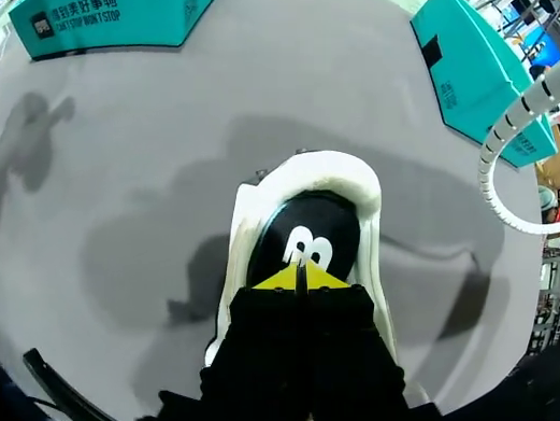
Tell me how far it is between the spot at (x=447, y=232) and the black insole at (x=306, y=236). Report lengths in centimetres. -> That's roughly 23.9 cm.
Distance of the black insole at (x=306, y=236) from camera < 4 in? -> no
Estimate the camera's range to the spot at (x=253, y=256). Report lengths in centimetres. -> It's about 11.9 cm away.
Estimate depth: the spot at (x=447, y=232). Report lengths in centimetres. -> It's 24.4 cm away.
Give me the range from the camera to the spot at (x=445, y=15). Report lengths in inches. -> 8.3 in or so.
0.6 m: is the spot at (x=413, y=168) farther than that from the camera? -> no
